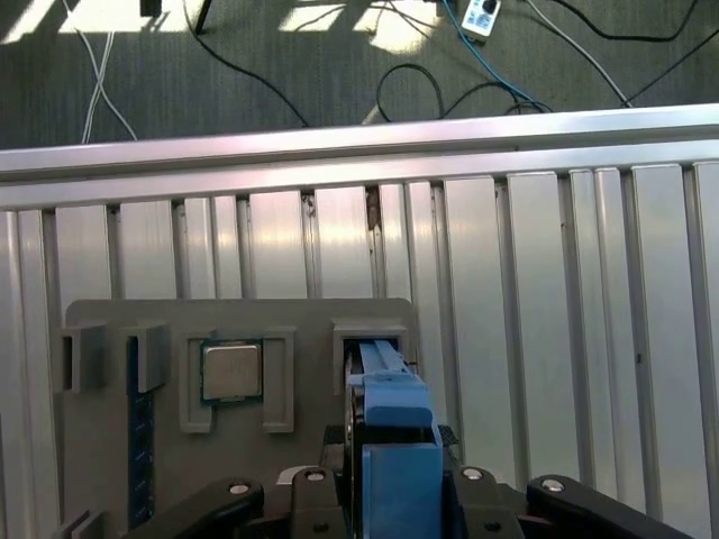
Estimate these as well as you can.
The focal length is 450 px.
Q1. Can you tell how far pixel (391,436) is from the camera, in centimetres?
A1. roughly 12.9 cm

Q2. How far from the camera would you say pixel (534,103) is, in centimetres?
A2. roughly 113.5 cm

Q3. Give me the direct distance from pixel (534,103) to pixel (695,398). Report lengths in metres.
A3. roughly 1.031 m

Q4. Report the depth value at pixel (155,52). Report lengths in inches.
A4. roughly 44.1 in

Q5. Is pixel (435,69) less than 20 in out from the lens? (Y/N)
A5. N

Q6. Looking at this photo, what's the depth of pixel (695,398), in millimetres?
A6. roughly 276 mm

